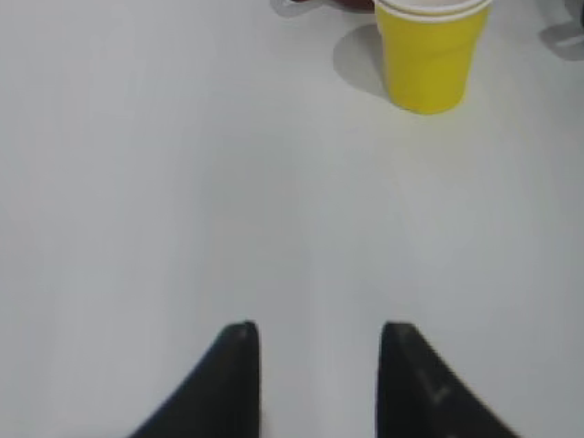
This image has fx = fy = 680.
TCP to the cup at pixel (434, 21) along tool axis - 25.8 centimetres
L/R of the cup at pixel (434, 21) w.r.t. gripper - right
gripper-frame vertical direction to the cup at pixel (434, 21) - up
